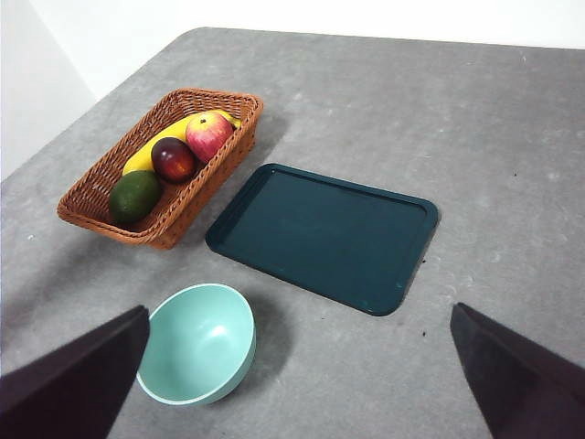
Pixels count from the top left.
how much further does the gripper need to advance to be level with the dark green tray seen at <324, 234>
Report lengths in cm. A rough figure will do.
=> The dark green tray seen at <324, 234> is 36 cm ahead.
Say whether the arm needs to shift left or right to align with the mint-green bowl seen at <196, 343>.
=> left
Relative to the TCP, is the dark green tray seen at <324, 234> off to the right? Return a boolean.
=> True
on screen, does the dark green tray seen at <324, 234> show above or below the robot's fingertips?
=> The dark green tray seen at <324, 234> appears above the robot's fingertips in the photo.
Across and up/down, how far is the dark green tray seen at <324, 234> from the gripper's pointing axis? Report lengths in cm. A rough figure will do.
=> The alignment correction needed for the dark green tray seen at <324, 234> in the end effector's frame is 3 cm right and 13 cm down.
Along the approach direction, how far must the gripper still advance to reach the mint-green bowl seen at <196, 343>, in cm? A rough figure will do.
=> Roughly 26 cm.
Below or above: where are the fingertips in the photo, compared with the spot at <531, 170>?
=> The fingertips appear below the spot at <531, 170> in the photo.
